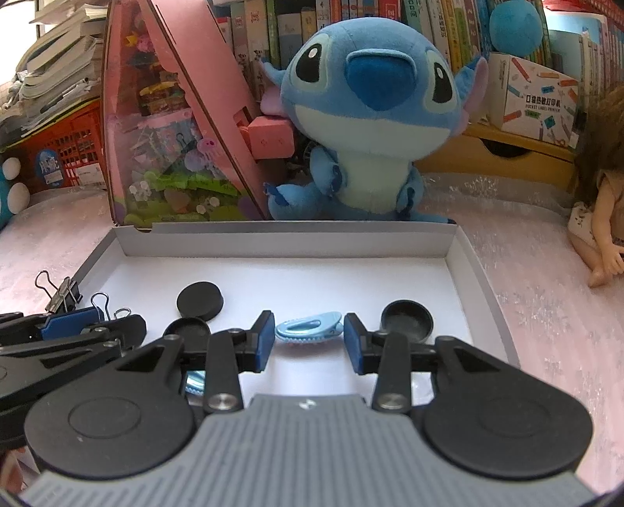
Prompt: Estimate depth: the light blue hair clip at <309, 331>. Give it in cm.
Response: 15.1 centimeters

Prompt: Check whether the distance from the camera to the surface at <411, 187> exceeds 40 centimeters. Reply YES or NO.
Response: NO

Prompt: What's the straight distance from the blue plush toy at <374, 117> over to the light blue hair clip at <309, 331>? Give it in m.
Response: 0.144 meters

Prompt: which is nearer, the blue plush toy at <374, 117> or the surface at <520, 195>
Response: The blue plush toy at <374, 117>

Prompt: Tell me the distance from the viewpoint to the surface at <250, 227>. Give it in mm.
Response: 223 millimeters

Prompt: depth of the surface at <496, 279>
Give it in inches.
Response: 8.1 inches

